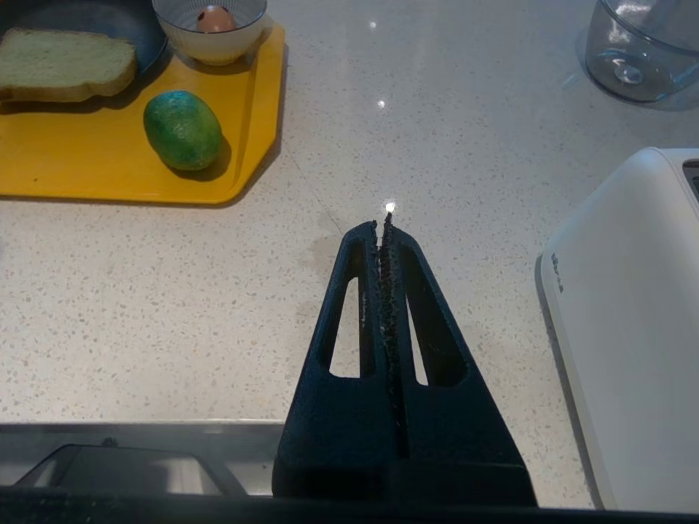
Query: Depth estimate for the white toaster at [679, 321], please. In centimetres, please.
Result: 25.1 cm
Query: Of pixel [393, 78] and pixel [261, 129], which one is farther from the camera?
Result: Pixel [393, 78]
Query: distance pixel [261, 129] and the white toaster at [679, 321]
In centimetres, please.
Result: 34.5 cm
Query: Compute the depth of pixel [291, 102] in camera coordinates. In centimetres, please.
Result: 48.0 cm
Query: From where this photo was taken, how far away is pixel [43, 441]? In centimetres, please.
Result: 30.7 cm
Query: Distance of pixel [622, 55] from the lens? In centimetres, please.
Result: 52.5 cm
